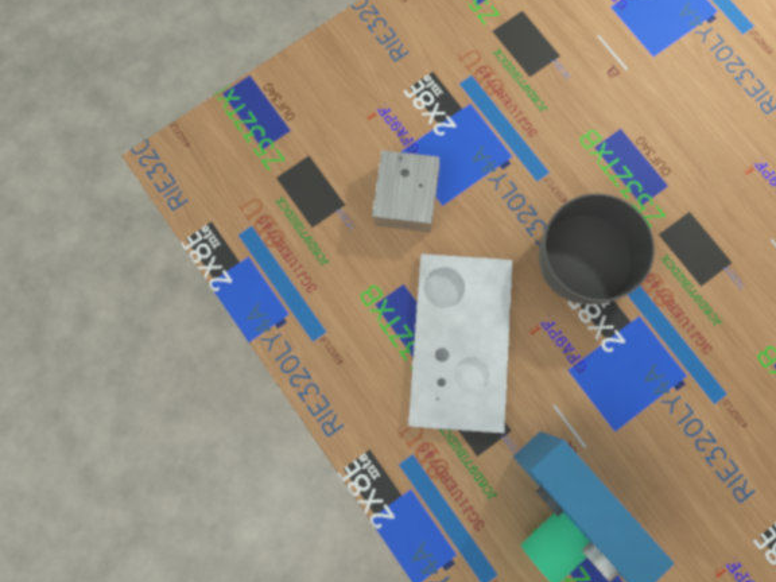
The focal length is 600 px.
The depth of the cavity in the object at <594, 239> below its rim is 2.1 inches.
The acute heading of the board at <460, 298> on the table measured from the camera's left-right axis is 85°.
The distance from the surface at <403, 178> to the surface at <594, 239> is 8.7 inches.
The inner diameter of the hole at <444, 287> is 1.8 inches.
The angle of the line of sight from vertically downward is 11°.
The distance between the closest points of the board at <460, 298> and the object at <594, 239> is 1.1 inches.
